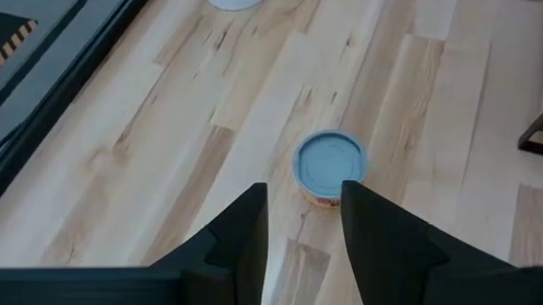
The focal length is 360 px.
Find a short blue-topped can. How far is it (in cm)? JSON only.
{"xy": [329, 161], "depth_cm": 31.7}
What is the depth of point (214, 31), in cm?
46.0
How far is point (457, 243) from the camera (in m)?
0.066
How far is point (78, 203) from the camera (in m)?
0.371
